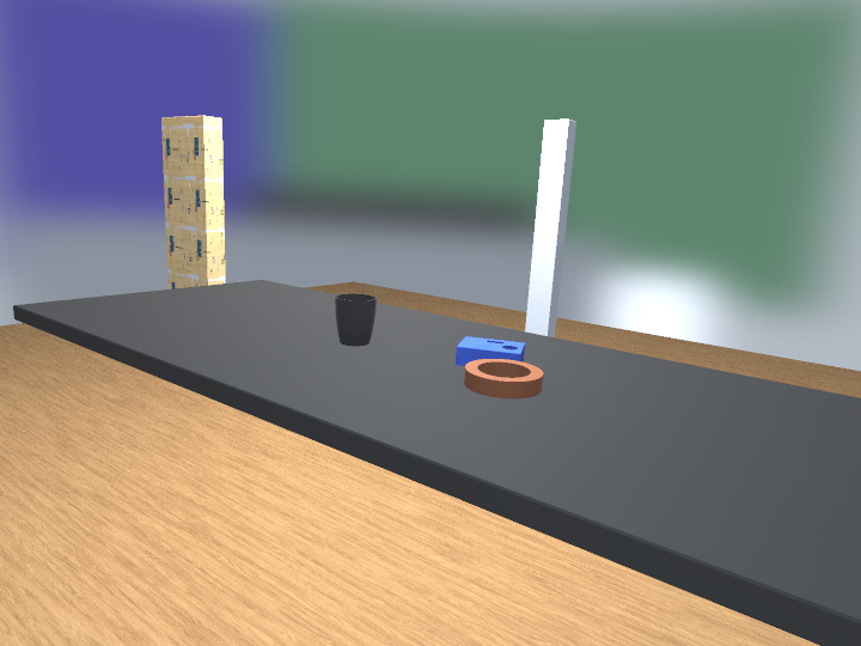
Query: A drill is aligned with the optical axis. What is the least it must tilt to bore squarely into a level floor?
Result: roughly 78°
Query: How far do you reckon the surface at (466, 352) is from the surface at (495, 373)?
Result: roughly 6.7 centimeters
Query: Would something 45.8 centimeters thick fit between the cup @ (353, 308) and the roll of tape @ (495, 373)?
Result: no
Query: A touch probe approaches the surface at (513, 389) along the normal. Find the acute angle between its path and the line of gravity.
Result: roughly 90°
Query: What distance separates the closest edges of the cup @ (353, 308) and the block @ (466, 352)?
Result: roughly 16.1 centimeters
